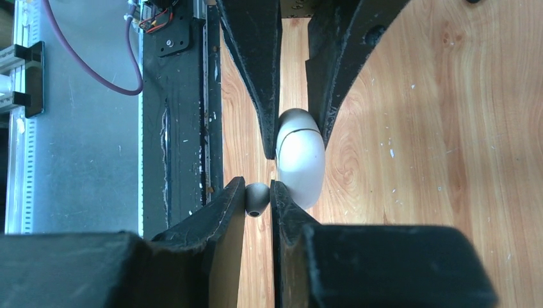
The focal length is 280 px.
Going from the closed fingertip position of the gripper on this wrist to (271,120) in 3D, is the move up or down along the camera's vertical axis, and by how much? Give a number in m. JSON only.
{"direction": "up", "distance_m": 0.034}

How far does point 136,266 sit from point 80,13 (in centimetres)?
70.1

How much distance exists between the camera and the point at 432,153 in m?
0.265

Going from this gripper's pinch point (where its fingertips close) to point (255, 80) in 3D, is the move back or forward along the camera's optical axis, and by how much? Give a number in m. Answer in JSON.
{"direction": "back", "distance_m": 0.035}

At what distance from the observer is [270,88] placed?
119mm

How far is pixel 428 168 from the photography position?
266 millimetres

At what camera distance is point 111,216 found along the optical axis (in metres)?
0.469

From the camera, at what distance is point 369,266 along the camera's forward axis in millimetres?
31

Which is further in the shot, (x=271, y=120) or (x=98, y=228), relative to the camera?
(x=98, y=228)

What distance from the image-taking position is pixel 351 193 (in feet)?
0.975

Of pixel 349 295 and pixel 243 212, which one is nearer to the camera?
pixel 349 295

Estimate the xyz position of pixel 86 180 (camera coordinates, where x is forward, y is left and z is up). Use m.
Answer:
(0.507, 0.339, -0.052)

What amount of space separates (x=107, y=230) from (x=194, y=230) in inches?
18.95

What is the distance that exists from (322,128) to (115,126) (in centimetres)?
45.0

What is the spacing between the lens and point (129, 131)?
463 mm

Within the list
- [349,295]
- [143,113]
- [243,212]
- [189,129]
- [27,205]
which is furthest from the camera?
[27,205]

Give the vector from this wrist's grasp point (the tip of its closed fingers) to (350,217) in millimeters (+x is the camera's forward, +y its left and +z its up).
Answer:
(147, -94, -52)

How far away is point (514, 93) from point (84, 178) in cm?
63.1

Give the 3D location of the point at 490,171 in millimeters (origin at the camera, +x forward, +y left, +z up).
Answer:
(244, -199, -17)

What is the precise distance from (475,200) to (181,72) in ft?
1.311

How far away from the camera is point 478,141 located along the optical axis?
0.249 meters

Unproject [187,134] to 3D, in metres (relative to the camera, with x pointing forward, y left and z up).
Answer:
(0.406, 0.119, 0.027)

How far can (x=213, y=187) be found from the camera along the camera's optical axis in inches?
15.46

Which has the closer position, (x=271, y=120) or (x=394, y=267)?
(x=394, y=267)

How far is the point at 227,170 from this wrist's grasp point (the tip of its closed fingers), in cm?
22.7

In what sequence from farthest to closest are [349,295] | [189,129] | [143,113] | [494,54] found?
[143,113] → [189,129] → [494,54] → [349,295]

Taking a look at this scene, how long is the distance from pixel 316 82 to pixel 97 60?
0.531m
